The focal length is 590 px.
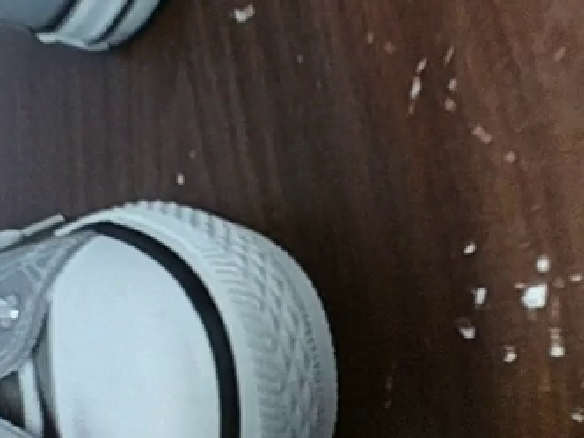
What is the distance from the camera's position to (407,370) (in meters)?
0.123

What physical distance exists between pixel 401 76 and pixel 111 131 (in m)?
0.101

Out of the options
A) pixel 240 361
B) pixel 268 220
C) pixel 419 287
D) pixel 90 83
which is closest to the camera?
pixel 240 361

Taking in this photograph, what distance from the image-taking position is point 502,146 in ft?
0.368

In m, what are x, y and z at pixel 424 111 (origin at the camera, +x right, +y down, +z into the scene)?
(0.028, -0.022, 0.122)

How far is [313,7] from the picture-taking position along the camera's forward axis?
0.138 meters

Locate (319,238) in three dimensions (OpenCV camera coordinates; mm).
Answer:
(6, 4, 137)

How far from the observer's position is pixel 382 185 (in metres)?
0.128

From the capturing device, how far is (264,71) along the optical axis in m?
0.147

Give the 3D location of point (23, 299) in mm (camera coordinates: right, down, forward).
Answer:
(-65, 21, 133)

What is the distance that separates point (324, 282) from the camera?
13.6 centimetres

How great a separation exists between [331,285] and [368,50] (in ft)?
0.178

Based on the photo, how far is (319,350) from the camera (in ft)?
0.357

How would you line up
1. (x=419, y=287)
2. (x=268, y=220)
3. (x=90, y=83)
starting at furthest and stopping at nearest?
(x=90, y=83)
(x=268, y=220)
(x=419, y=287)

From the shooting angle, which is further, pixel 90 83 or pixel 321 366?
pixel 90 83

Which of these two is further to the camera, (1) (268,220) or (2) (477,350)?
(1) (268,220)

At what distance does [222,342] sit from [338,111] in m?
0.061

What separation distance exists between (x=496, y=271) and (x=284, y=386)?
0.154 feet

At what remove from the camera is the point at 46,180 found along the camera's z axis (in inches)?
8.15

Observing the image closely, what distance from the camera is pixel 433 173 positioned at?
0.121m

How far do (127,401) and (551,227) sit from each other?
0.088 metres

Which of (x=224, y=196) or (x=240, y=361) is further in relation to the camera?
(x=224, y=196)

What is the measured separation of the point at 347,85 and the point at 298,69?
15mm
